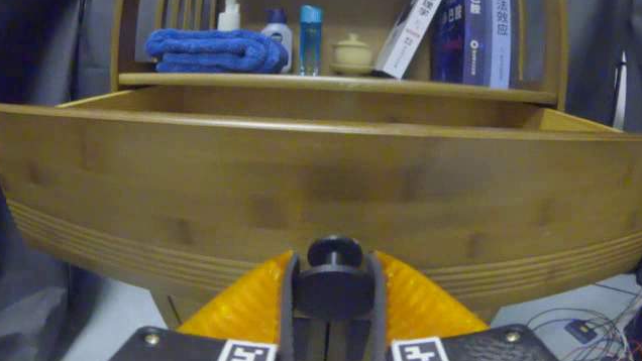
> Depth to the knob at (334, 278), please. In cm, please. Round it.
About 13 cm from the camera.
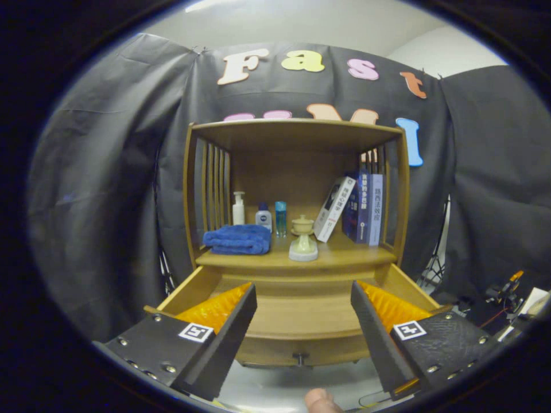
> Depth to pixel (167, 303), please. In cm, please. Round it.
About 28 cm from the camera.
